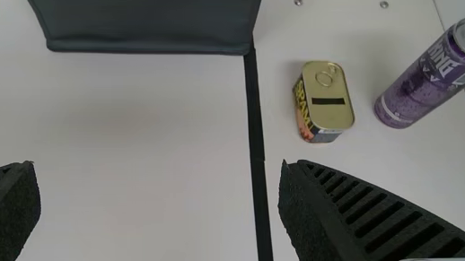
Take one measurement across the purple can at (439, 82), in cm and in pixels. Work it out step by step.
True size ≈ 5.7 cm
Endpoints: (417, 60), (452, 96)
Size in the image = sqrt((452 - 417)^2 + (96 - 60)^2) = 50 px
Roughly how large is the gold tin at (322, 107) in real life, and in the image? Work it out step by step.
True size ≈ 10.8 cm
Endpoints: (312, 62), (331, 141)
Size in the image = sqrt((331 - 312)^2 + (141 - 62)^2) = 81 px
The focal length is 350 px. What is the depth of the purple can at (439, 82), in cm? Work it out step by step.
Distance from the camera = focal length * true size / size in the image = 350 * 5.7 / 50 = 39.9 cm
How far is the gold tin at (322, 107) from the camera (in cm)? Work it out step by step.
Distance from the camera = focal length * true size / size in the image = 350 * 10.8 / 81 = 46.7 cm
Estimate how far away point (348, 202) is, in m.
0.09
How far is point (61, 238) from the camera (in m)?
0.41
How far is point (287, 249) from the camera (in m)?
0.42
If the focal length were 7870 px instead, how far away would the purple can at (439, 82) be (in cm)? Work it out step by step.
Distance from the camera = focal length * true size / size in the image = 7870 * 5.7 / 50 = 897.2 cm
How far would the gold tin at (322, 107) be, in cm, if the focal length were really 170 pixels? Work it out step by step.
Distance from the camera = focal length * true size / size in the image = 170 * 10.8 / 81 = 22.7 cm
